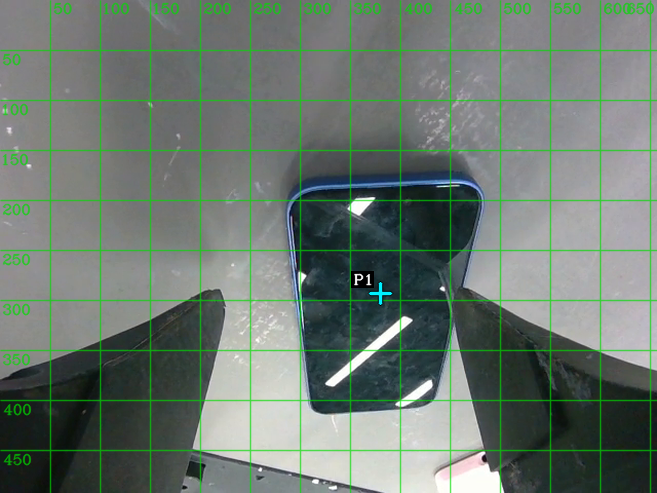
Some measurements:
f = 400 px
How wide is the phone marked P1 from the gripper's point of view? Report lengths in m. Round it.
0.07
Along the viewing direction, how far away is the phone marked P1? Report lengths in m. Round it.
0.17
